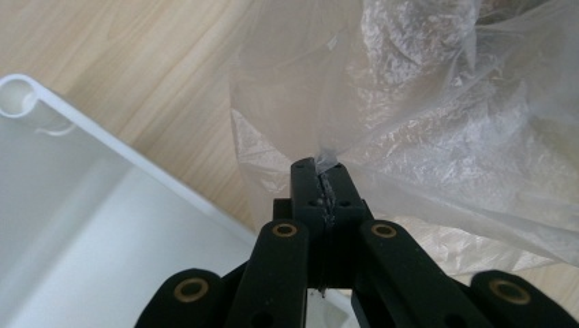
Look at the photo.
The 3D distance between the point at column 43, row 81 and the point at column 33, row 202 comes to 9.1 cm.
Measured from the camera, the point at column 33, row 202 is 17.2 cm away.
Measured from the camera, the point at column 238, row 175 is 20.3 cm away.
